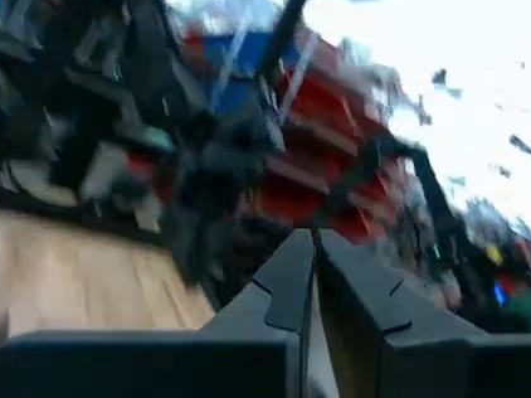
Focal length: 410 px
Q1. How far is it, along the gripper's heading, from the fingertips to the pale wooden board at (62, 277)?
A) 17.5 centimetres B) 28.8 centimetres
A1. B) 28.8 centimetres

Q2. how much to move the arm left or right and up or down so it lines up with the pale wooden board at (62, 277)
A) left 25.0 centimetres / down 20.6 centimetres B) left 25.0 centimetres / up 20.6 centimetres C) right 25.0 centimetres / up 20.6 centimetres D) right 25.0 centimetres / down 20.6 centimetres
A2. A) left 25.0 centimetres / down 20.6 centimetres

